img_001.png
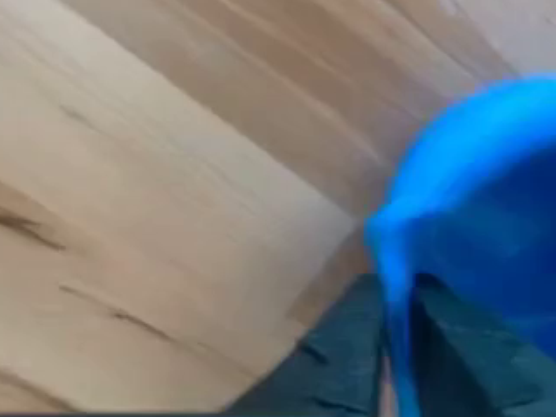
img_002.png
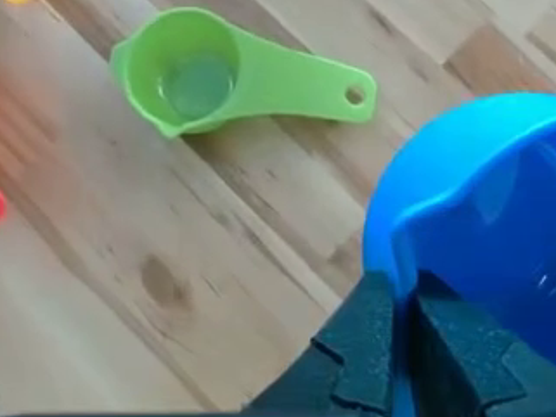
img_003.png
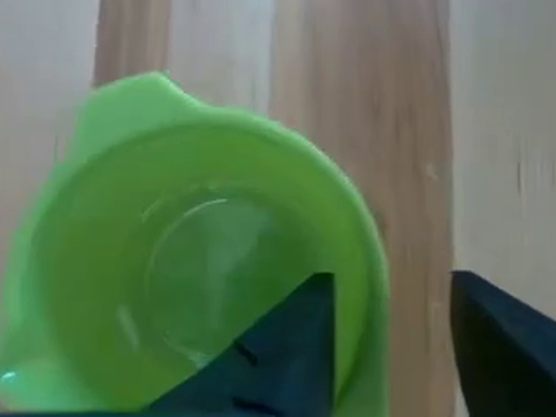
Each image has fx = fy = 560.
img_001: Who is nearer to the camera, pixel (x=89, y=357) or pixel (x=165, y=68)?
pixel (x=165, y=68)
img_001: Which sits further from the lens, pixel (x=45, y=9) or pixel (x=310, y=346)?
pixel (x=45, y=9)
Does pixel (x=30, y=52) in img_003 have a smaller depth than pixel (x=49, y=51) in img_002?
yes
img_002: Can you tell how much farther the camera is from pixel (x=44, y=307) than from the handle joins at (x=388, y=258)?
24.1 centimetres
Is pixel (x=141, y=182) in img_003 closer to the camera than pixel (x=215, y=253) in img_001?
yes
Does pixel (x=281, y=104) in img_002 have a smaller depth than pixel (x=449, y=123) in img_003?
no
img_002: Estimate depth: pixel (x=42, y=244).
34.5 centimetres
